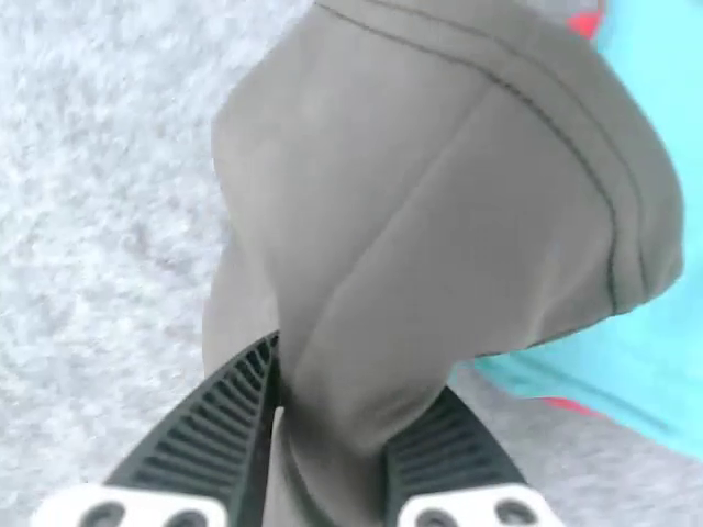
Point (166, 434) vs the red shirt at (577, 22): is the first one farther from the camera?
no

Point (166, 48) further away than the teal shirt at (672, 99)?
yes

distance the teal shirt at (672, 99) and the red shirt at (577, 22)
5.4 centimetres

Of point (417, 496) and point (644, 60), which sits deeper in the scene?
point (644, 60)

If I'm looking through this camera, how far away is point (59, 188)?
24.2 centimetres

